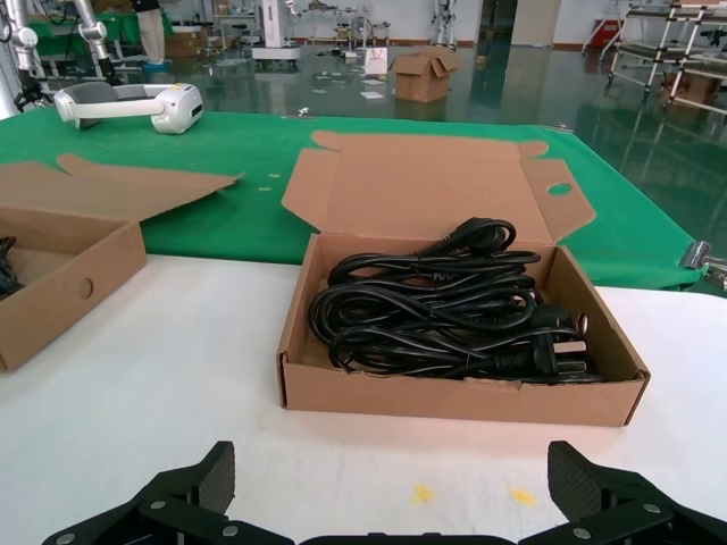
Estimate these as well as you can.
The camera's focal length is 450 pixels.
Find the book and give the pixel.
Not in the image
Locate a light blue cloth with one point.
Not found
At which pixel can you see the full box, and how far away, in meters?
<454, 391>, 0.30 m
